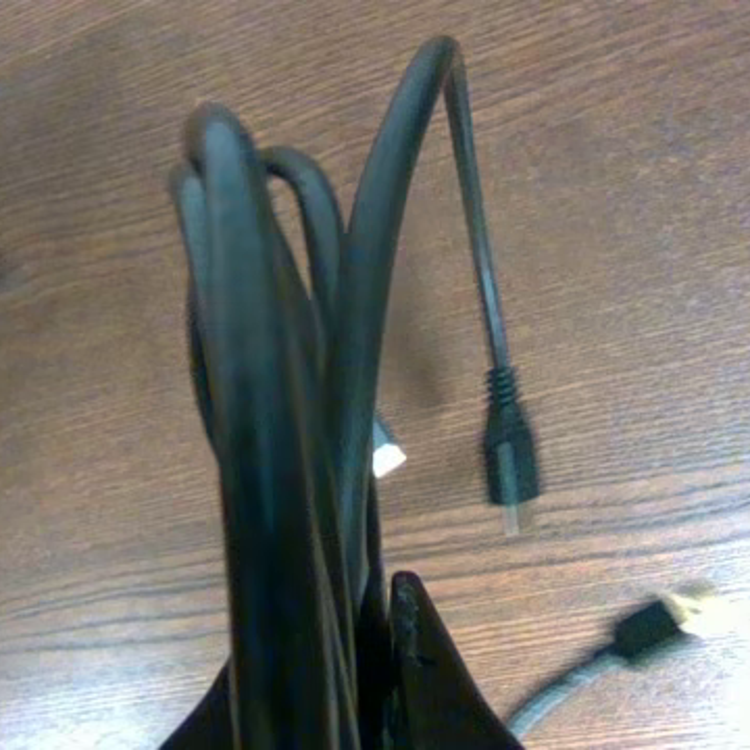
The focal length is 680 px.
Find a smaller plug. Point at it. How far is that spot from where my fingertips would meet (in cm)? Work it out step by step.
Where the fingertips would meet: pixel (332, 620), depth ~ 9.5 cm
Smaller plug: pixel (509, 436), depth ~ 26.5 cm
Forward = object depth - fingertip depth = 26.5 - 9.5 = 17.0 cm
Right of the fingertips ~ 6.9 cm
Down from the fingertips ~ -1.0 cm
Total distance = sqrt(forward**2 + right**2 + down**2) = sqrt(17.0**2 + 6.9**2 + (-1.0)**2) = 18.4 cm
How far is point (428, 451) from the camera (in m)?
0.273
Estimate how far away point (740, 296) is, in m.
0.245
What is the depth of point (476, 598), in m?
0.271
